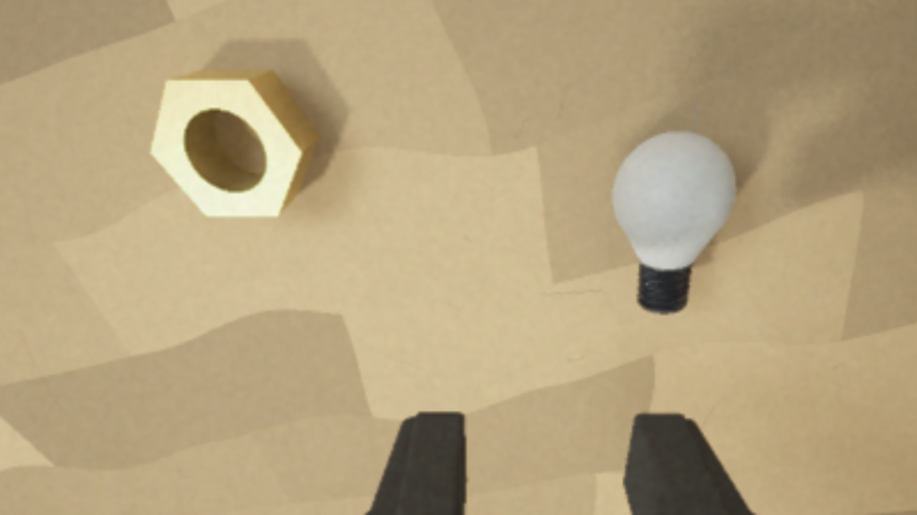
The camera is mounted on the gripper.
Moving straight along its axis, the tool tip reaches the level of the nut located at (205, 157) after 7.0 cm.
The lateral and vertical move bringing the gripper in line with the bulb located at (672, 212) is 3.1 cm to the right and 2.8 cm up.
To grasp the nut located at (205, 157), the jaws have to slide left.
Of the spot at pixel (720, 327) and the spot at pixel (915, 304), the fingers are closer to the spot at pixel (720, 327).
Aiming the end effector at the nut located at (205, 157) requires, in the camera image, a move up.
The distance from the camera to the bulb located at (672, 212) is 12.6 cm.
